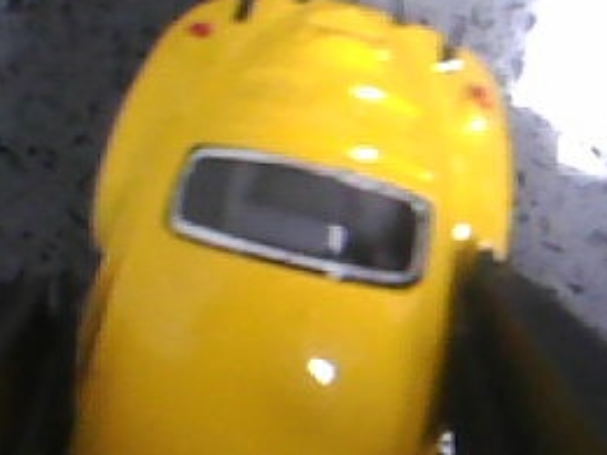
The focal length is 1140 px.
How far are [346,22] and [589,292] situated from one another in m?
0.050

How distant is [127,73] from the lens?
5.72 inches

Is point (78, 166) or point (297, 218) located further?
point (78, 166)

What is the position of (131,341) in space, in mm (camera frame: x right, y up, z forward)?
(-17, -11, 114)

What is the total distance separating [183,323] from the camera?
11.3 centimetres

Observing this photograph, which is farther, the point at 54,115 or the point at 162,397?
the point at 54,115

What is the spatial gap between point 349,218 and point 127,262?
0.023 metres

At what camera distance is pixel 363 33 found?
0.407ft

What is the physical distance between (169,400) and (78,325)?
0.016 metres

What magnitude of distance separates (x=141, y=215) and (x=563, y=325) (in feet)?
0.139

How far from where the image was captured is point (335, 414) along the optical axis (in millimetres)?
113

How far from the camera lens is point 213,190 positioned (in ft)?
0.376

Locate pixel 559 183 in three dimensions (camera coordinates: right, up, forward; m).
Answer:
(0.032, 0.006, 0.146)

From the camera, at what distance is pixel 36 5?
0.471ft

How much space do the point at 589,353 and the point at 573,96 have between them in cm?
5.2

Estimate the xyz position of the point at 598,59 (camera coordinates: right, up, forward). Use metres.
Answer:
(0.036, 0.021, 0.142)

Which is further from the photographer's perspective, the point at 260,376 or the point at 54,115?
the point at 54,115

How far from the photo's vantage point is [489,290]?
0.373ft

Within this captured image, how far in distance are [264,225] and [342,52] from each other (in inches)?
0.83

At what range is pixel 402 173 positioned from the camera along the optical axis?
0.116m

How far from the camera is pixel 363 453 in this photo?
11.3 centimetres
